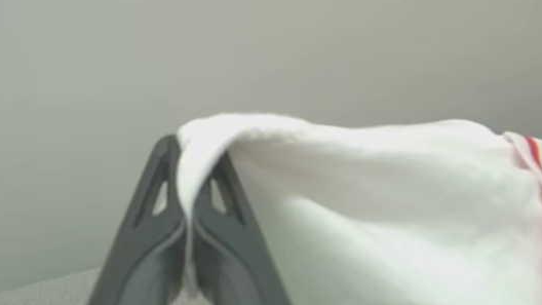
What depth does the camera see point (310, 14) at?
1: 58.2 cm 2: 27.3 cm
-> 1
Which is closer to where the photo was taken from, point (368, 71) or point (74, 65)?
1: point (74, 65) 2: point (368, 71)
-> 1
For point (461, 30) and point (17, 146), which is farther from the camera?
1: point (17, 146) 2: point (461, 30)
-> 2
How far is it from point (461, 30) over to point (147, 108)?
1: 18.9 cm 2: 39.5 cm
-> 2
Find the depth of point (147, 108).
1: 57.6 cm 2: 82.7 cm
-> 1
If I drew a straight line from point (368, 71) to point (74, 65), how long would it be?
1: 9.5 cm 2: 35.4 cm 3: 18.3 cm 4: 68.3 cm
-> 2
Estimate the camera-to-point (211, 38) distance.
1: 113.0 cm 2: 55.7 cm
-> 2
